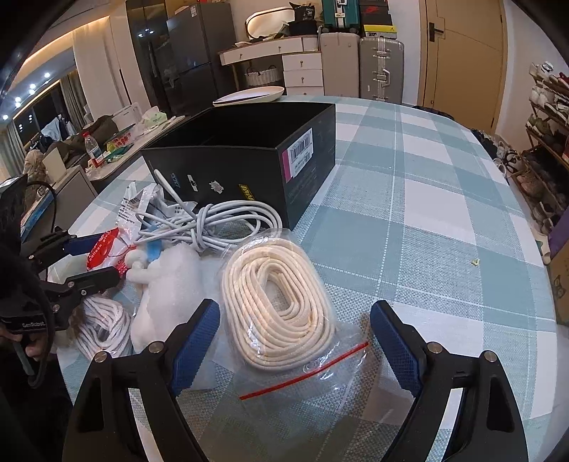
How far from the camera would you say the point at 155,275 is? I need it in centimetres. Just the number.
12.0
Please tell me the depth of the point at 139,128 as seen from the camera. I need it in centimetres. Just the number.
86.3
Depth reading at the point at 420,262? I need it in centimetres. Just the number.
14.4
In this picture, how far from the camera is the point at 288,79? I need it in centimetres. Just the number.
148.4
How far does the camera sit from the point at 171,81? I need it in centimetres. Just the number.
173.4
